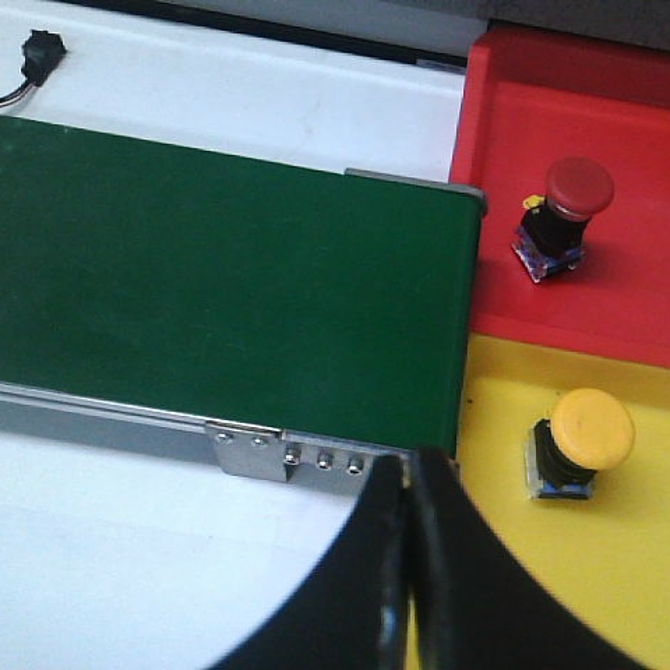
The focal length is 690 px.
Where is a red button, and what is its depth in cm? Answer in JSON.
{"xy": [579, 182], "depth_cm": 37.3}
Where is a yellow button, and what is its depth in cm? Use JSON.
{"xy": [592, 426], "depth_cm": 31.1}
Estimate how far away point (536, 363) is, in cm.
38.4
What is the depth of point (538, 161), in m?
0.483
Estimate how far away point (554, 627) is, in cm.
6.6
